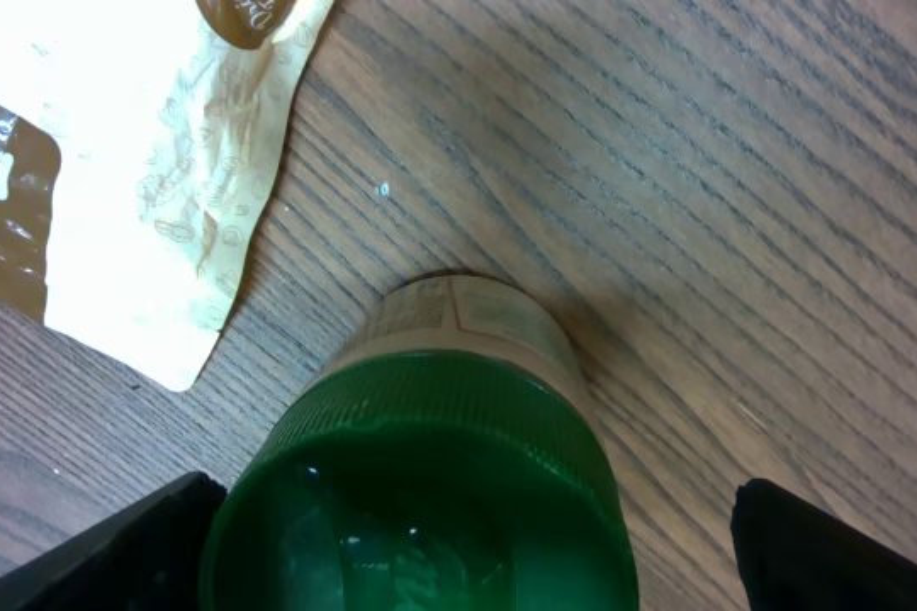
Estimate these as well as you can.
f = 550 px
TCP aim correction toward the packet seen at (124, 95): 0.079 m left / 0.063 m up
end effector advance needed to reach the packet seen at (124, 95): 0.053 m
